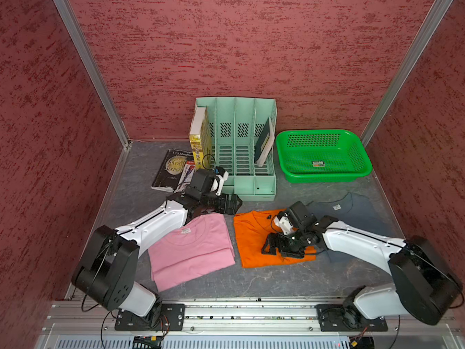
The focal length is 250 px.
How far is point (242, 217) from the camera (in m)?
0.93
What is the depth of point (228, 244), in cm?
89.1
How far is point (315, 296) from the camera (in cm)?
80.3
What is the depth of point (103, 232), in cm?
46.4
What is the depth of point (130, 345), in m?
0.71
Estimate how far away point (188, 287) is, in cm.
81.1
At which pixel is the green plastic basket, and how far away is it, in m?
(304, 156), 1.171 m
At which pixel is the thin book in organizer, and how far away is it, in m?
(265, 144), 1.031 m
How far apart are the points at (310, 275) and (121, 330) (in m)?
0.61
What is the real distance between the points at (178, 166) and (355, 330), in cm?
85.9
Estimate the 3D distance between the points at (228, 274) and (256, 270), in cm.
9.7
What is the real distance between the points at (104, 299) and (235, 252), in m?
0.51
